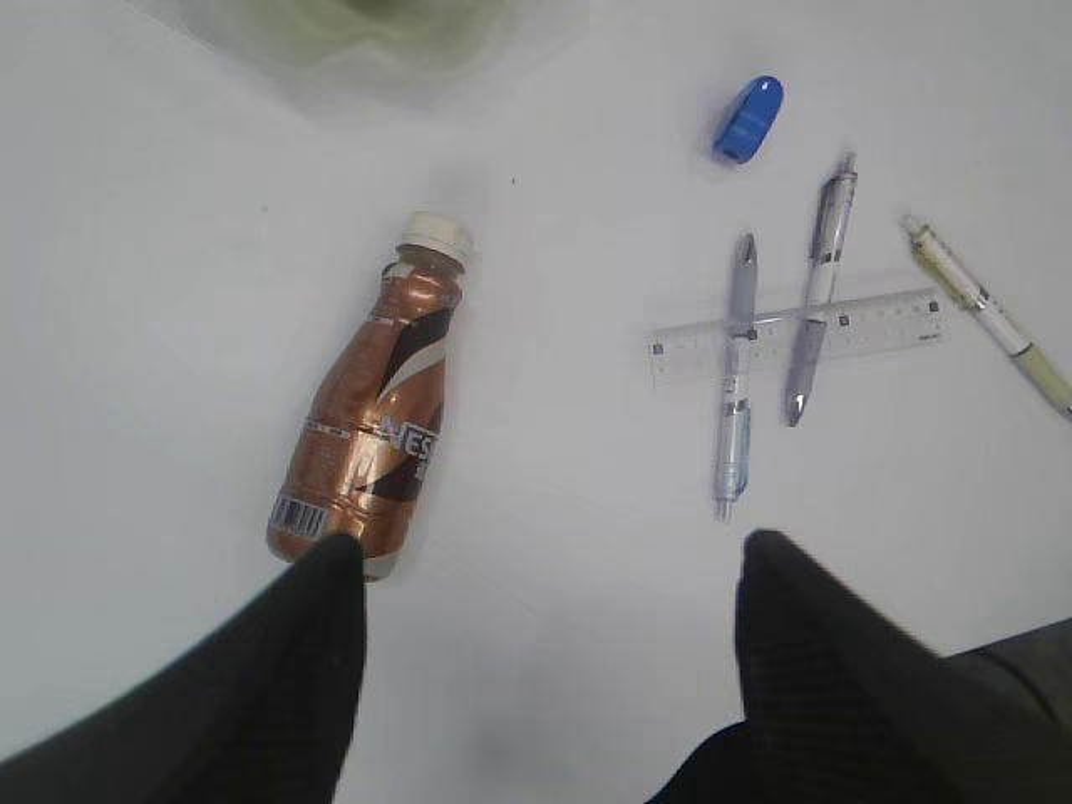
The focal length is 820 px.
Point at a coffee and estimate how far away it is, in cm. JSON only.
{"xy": [376, 421], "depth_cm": 34.5}
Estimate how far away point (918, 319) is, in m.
0.432
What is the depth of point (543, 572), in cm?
40.3
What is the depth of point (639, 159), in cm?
43.0
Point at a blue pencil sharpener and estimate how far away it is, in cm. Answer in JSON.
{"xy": [746, 121], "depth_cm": 40.8}
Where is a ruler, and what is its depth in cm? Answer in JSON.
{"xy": [873, 325], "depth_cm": 43.0}
